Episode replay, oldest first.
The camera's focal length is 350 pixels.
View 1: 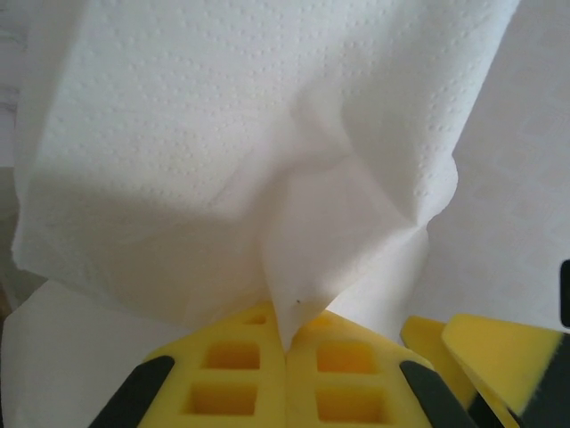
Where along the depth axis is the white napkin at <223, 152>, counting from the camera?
approx. 8.4 cm
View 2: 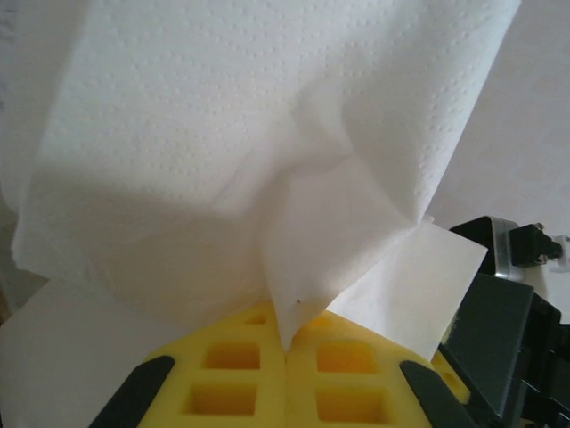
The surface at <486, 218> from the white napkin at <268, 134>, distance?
approx. 19.2 cm
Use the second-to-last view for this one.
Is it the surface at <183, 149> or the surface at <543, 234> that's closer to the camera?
the surface at <183, 149>
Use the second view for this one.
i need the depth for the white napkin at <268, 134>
approx. 8.6 cm
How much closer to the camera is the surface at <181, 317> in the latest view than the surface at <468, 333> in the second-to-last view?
4.1 cm
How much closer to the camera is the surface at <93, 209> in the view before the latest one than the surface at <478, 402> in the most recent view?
5.2 cm
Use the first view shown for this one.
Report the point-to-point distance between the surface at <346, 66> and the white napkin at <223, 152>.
approx. 3.5 cm
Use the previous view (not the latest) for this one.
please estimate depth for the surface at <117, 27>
approx. 6.8 cm
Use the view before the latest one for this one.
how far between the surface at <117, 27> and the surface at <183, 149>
approx. 2.7 cm
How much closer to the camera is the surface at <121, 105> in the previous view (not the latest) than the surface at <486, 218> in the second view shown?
14.7 cm
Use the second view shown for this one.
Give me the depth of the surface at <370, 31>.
approx. 7.7 cm
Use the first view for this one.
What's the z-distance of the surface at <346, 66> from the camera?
approx. 8.0 cm
